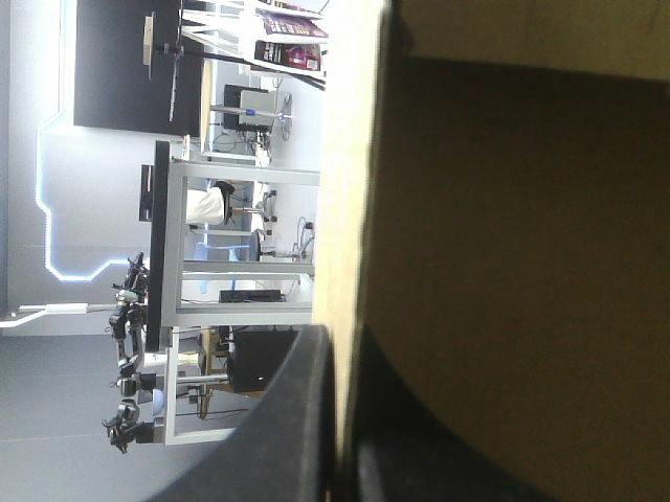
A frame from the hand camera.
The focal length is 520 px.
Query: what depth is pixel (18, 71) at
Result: about 388.1 centimeters
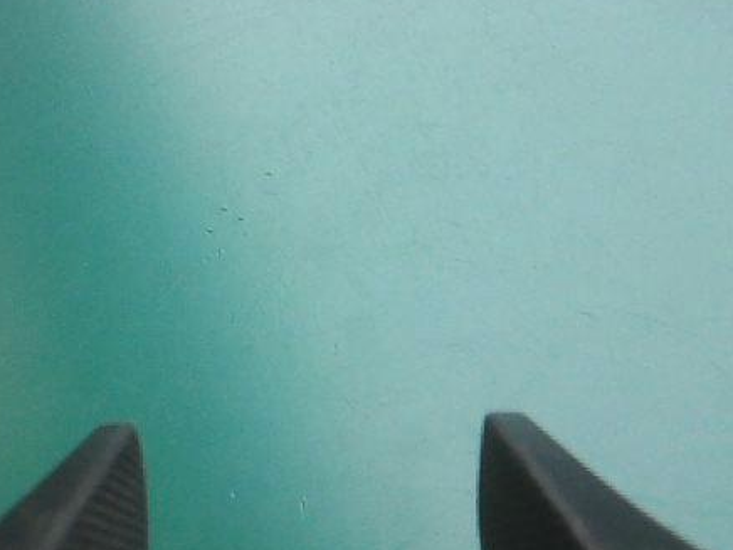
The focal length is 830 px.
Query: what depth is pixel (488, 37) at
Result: about 44.3 centimeters
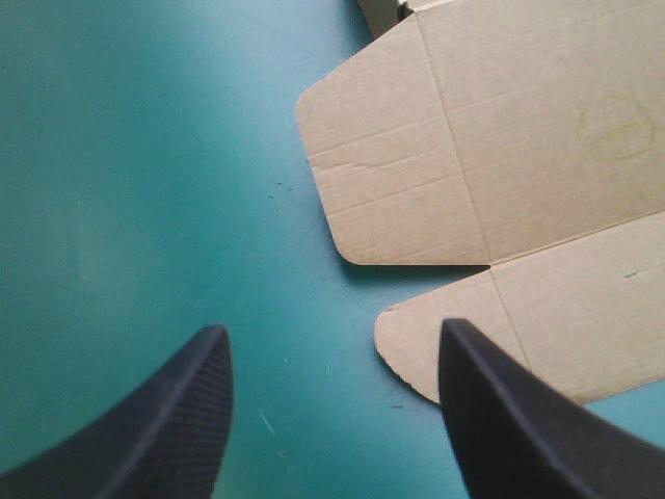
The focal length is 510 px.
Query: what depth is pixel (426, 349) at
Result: about 34.1 centimeters
